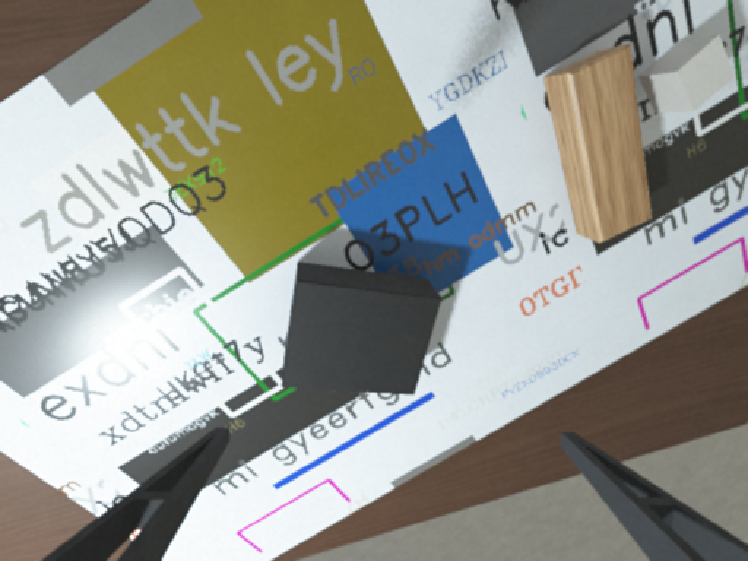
> I'm teleoperating. How do I nudge the gripper in its own frame to get to the block @ [601, 142] (inches)? Answer in JSON. Use signs: + is left and down and forward.
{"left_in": -4.3, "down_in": -3.9, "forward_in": 3.9}
> I'm teleoperating. How do I nudge the gripper in its own frame to get to the cube @ [687, 75] (inches)? Answer in JSON. Count left and down and forward as positive.
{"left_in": -5.8, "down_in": -5.2, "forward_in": 3.8}
> I'm teleoperating. How do I nudge the gripper in its own frame to get to the box @ [358, 330] (inches)? Answer in JSON. Count left and down and forward as positive.
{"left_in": 0.5, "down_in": -0.2, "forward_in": 3.7}
> I'm teleoperating. How do I nudge the gripper in its own frame to get to the point at [329, 490] (inches)? Answer in JSON. Count left and down and forward as positive.
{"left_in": 1.4, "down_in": 5.2, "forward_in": 6.0}
> I'm teleoperating. How do I nudge the gripper in its own frame to get to the point at [32, 284] (inches)? Answer in JSON. Count left and down and forward as positive.
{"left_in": 7.0, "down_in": -1.2, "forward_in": 3.7}
